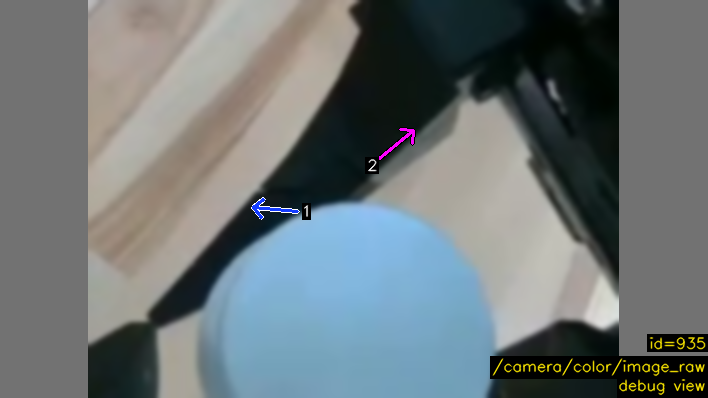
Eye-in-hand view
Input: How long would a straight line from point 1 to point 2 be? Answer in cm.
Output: 3.2 cm
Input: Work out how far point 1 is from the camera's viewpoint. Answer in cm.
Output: 13.3 cm
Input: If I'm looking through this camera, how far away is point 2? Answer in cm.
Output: 12.3 cm
